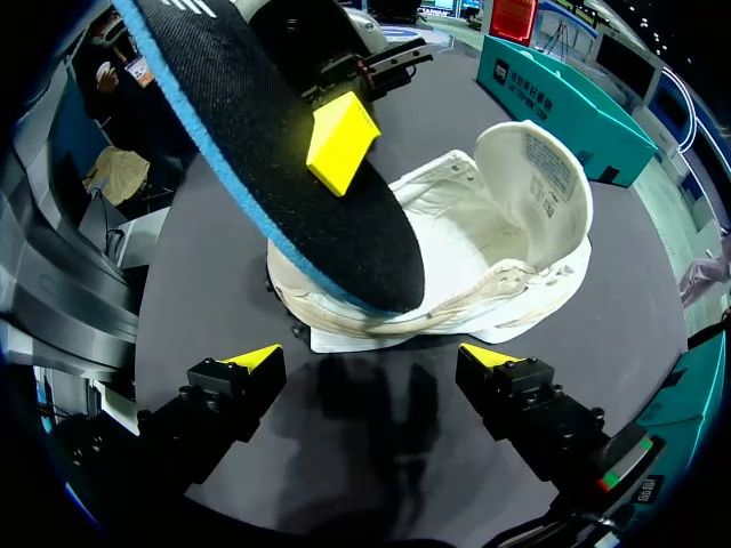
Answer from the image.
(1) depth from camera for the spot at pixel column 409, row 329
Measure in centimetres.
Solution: 12.1 cm from the camera.
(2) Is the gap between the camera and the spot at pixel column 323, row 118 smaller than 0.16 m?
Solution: yes
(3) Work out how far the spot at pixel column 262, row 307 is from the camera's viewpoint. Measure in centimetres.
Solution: It's about 20.9 cm away.
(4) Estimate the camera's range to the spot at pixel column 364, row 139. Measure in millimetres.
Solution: Roughly 93 mm from the viewpoint.
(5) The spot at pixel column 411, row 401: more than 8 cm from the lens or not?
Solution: yes
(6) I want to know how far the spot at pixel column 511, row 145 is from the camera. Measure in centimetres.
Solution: The spot at pixel column 511, row 145 sits about 9.4 cm away.
